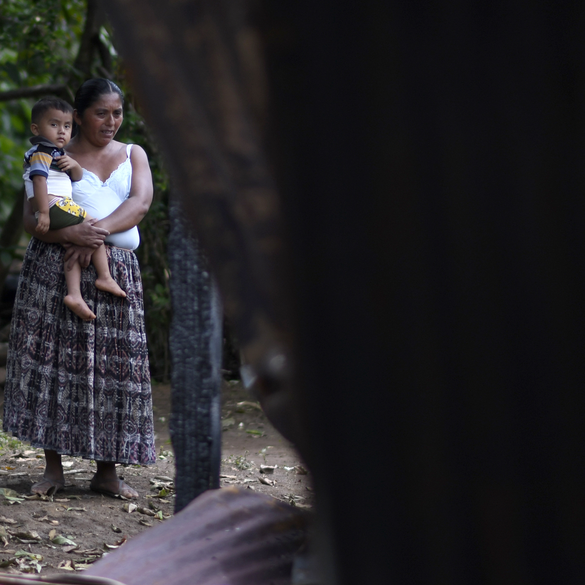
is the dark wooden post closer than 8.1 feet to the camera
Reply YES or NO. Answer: NO
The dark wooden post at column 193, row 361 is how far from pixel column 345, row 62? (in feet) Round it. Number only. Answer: 6
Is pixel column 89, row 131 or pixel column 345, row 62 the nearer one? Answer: pixel column 345, row 62
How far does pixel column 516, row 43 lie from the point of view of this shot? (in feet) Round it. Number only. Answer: 10
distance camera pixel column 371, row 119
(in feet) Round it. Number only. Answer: 10
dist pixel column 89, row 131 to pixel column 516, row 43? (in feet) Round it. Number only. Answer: 10
